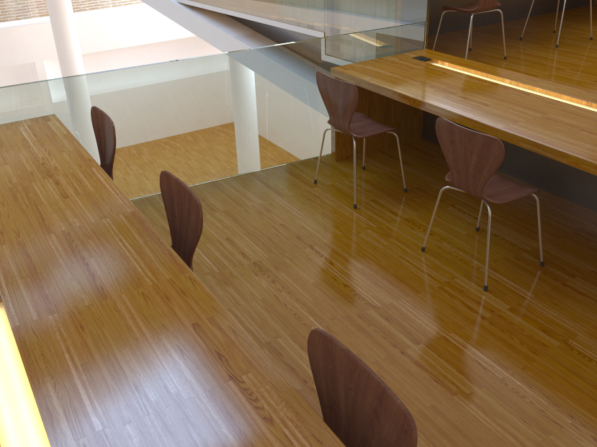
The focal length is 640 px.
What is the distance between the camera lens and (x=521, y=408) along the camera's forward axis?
86.8 inches

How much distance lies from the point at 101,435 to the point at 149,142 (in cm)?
253

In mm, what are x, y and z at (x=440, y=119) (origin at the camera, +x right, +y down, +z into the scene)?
(612, -451, 2779)

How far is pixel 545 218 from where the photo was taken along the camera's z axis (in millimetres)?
3393

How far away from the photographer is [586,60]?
15.5 feet

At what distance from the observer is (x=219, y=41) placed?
253 inches

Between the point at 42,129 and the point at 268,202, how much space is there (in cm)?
127

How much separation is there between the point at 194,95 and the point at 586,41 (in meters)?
3.38

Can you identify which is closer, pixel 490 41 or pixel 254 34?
pixel 490 41

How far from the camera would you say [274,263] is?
10.1 feet

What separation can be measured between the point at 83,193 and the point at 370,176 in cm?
198

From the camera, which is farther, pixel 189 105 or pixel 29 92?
pixel 189 105

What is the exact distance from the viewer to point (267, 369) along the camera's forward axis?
152 centimetres

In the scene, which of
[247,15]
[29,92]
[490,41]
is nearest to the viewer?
[29,92]

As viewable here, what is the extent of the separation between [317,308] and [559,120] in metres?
1.40

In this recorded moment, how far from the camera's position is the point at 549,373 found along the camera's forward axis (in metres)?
2.35

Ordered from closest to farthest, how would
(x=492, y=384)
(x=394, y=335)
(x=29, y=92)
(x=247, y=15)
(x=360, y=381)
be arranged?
1. (x=360, y=381)
2. (x=492, y=384)
3. (x=394, y=335)
4. (x=29, y=92)
5. (x=247, y=15)

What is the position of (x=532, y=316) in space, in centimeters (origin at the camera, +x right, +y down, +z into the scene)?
(96, 38, 266)

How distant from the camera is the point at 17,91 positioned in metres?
3.22

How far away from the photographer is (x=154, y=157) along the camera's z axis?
3.71 meters

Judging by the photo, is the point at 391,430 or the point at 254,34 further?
the point at 254,34

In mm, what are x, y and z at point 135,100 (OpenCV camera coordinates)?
(-902, -682, 3518)

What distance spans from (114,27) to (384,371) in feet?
42.9
